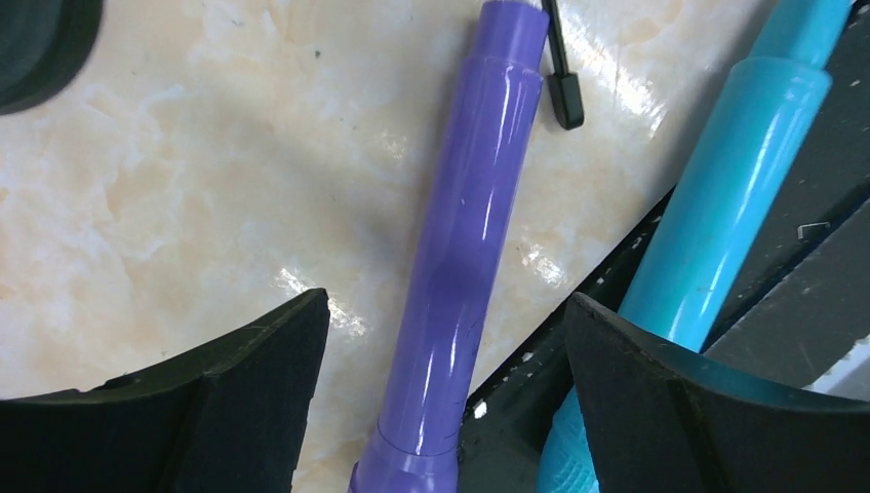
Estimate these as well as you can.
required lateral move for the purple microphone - left
